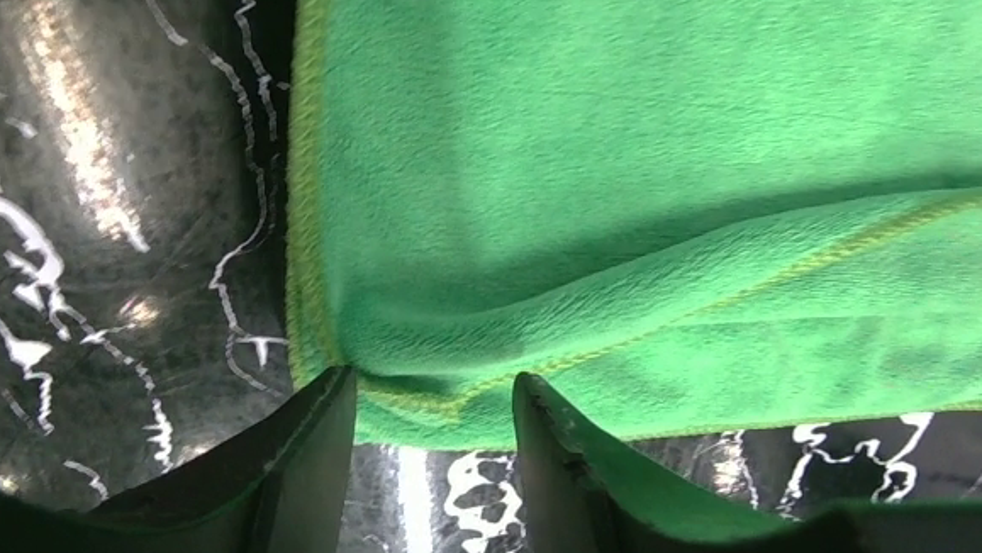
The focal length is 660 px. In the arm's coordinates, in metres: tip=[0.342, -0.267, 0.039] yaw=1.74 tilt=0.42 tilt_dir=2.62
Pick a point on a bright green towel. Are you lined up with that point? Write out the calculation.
Bright green towel: pixel (636, 145)
Going straight down, the gripper lands at: (425, 367)
Error right in the image ≈ 0.053 m
Error up in the image ≈ 0.047 m
Image right, in the arm's axes = (cos(yaw), sin(yaw)) = (cos(1.74), sin(1.74)) = (-0.168, 0.986)
Image up, in the arm's axes = (-sin(yaw), cos(yaw)) = (-0.986, -0.168)
Move = error right * image right + error up * image up = 0.053 * (-0.168, 0.986) + 0.047 * (-0.986, -0.168) = (-0.055, 0.044) m
Target = tip + move = (0.342, -0.267) + (-0.055, 0.044) = (0.287, -0.223) m
Distance to move = sqrt((-0.055)^2 + 0.044^2) = 0.070 m
Lined up (within 0.02 m)? 0.070 >= 0.02, so no
